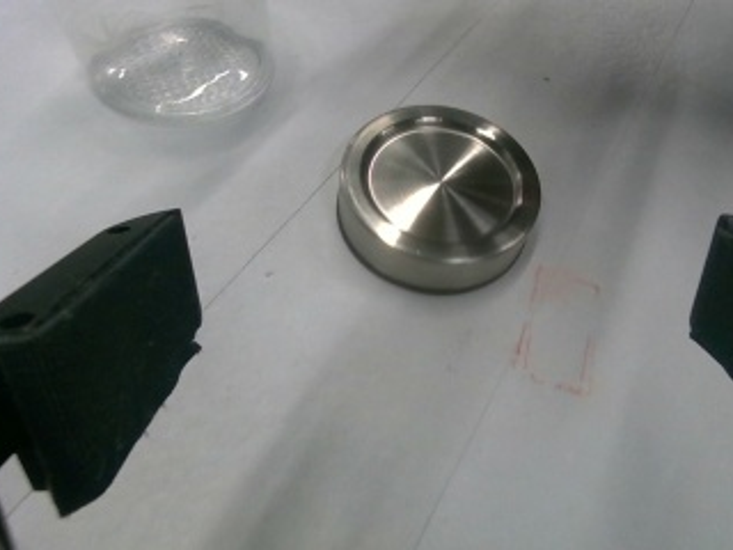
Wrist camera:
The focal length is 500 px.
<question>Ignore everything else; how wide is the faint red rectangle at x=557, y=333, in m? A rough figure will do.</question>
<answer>Roughly 0.02 meters</answer>
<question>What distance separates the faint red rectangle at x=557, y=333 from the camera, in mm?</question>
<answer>Roughly 171 millimeters</answer>
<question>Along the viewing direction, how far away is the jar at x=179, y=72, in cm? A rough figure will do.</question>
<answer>Roughly 21 centimeters</answer>
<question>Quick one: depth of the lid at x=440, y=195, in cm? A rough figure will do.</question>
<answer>Roughly 17 centimeters</answer>
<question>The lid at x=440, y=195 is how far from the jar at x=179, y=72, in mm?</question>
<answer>Roughly 130 millimeters</answer>
